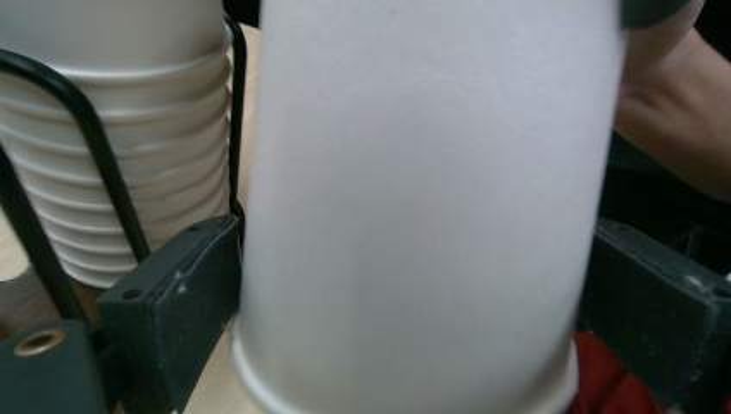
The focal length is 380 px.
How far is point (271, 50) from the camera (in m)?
0.063
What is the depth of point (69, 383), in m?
0.048
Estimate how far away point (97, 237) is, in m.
0.159
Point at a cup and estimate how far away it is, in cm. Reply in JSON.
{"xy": [421, 207], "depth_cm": 5.1}
